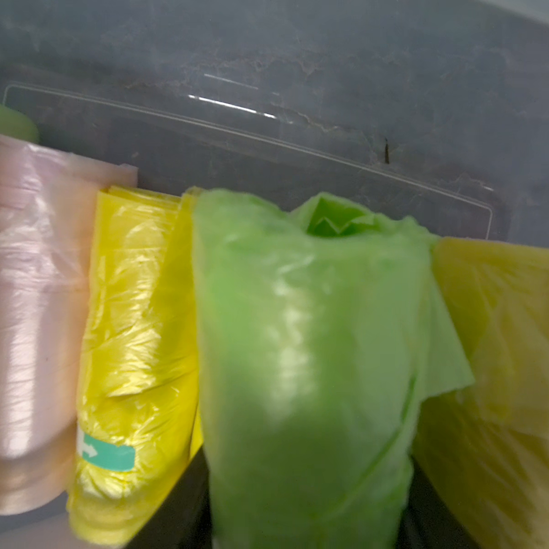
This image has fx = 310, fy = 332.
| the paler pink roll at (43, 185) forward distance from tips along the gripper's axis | 1.6 inches |
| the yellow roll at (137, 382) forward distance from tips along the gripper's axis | 0.7 inches |
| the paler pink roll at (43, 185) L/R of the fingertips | left |
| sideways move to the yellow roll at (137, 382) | left: 2.3 inches |
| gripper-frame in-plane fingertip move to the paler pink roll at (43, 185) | left: 3.4 inches, up: 2.5 inches |
